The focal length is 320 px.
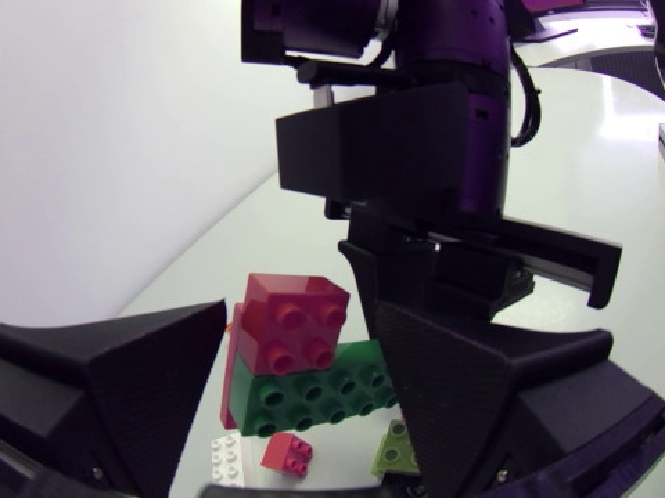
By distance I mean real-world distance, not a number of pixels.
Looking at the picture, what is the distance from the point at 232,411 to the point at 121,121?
27.21 inches

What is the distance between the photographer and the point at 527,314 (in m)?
0.227

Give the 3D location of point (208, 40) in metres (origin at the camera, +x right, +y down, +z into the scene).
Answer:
(-0.310, -0.538, 0.637)

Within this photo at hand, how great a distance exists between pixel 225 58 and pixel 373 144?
823 mm

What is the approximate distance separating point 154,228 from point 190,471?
56.0cm

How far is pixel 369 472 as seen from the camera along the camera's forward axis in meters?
0.186

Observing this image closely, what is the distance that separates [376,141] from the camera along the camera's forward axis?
7.7cm

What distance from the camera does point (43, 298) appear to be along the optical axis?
0.458m

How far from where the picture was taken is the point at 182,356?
0.255 feet

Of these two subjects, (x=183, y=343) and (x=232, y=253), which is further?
(x=232, y=253)

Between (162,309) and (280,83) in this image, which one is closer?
(162,309)

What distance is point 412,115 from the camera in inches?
3.15

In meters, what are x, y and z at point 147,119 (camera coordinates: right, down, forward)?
(-0.415, -0.290, 0.579)

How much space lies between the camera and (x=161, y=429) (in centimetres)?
6.5

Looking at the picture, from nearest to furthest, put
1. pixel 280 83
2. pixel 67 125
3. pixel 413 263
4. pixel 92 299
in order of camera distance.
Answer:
pixel 413 263 → pixel 67 125 → pixel 92 299 → pixel 280 83

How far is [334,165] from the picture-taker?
77 millimetres

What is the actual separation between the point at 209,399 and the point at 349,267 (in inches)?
8.94

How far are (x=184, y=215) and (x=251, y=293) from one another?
678mm

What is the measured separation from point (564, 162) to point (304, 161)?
420 millimetres

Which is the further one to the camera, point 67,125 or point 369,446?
point 67,125

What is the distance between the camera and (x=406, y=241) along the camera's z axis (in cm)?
14.8

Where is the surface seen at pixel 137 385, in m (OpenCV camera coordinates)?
(-0.043, 0.032, 0.057)

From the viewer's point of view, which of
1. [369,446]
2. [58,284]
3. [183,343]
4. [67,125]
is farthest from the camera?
[58,284]
